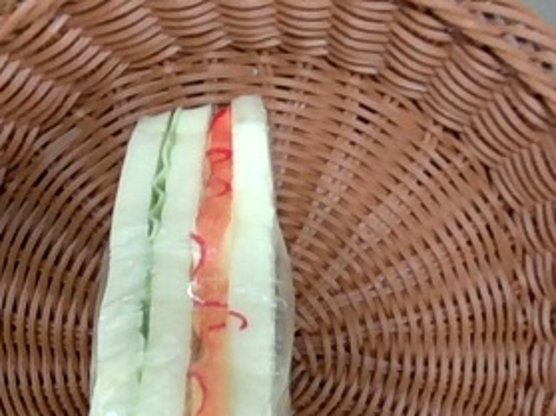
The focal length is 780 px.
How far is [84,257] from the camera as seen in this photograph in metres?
0.293

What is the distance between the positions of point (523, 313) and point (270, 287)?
0.126 m

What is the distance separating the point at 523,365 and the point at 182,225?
5.93 inches

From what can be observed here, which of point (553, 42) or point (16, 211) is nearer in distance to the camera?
point (553, 42)

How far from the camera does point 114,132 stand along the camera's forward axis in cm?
28.8

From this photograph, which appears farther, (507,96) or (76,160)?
(76,160)

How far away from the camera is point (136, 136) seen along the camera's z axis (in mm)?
263

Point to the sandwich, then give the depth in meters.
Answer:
[188,351], 0.205 meters

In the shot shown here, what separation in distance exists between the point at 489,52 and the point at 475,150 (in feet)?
0.163

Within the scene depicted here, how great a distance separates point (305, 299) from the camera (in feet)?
0.960

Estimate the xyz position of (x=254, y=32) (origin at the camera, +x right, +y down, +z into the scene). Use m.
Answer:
(-0.008, -0.061, 0.275)

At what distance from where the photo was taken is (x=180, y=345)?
20.6 centimetres

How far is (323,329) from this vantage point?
294 millimetres

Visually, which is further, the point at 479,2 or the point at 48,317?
the point at 48,317

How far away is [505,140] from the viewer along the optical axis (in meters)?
0.271

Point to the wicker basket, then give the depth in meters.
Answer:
[491,301], 0.292 meters

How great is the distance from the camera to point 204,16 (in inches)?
10.46

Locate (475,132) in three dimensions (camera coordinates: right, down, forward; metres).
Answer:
(0.071, -0.027, 0.280)

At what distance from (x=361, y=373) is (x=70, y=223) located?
0.125 m
